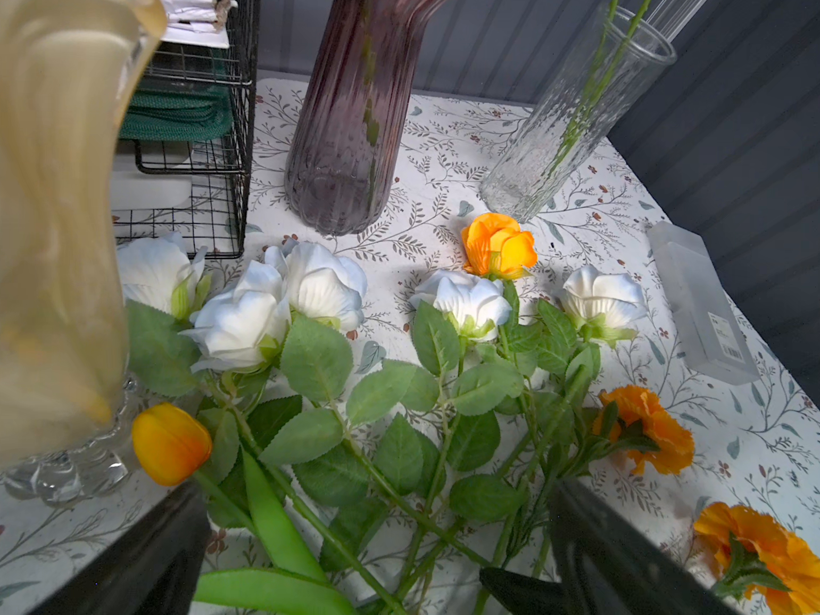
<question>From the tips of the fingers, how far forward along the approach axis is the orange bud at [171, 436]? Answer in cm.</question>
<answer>8.3 cm</answer>
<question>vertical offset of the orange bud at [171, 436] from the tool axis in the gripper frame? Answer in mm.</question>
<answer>down 69 mm</answer>
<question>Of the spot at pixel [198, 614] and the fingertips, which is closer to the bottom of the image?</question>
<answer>the spot at pixel [198, 614]</answer>
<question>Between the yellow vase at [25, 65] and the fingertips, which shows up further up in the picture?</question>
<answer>the yellow vase at [25, 65]</answer>
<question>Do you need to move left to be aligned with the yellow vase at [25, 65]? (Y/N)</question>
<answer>Y</answer>
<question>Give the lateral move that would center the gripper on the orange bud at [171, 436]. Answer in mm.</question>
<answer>left 114 mm</answer>
